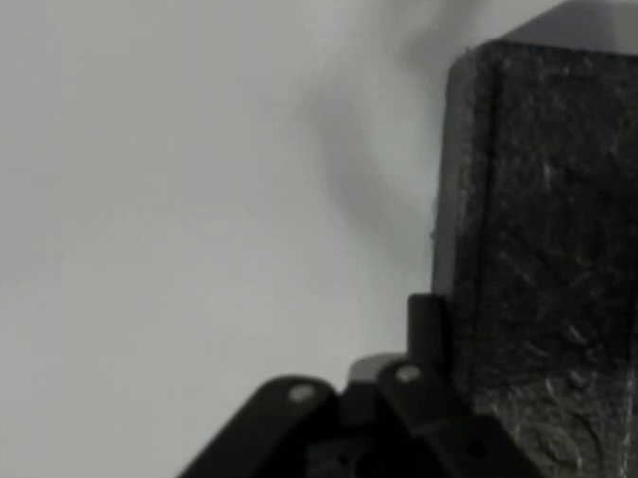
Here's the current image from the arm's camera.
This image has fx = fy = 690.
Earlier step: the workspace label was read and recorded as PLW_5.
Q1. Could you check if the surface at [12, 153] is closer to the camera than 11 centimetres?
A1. no

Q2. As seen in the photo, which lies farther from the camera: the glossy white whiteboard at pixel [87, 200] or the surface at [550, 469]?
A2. glossy white whiteboard at pixel [87, 200]

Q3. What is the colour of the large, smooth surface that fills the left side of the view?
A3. The surface is a greyish white.

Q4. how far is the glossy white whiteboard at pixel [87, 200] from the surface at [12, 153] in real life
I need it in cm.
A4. 2.3

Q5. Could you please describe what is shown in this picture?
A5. A dark gripper at the bottom of the view is beside a black, block-like object with a marked face, set against a smooth, pale surface.

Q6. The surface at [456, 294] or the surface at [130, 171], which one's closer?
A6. surface at [456, 294]

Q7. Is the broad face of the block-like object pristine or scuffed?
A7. Scuffed and scratched.

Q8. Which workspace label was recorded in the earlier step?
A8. The recorded workspace label was PLW_5.

